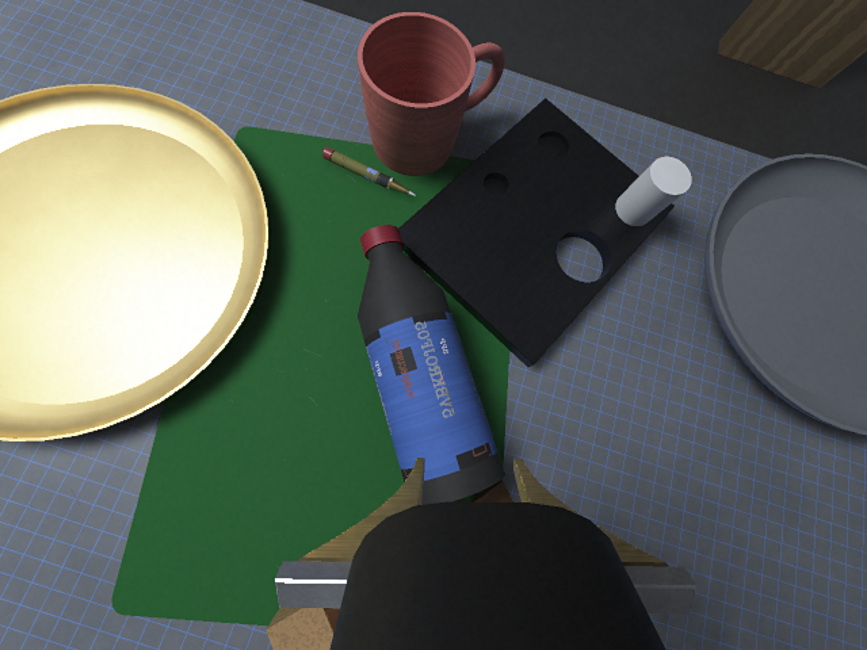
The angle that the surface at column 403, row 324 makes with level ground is 10°.
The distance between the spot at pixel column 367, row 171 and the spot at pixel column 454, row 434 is 23 cm.
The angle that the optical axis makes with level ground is 75°.
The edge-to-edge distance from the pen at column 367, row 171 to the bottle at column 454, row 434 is 5 cm.
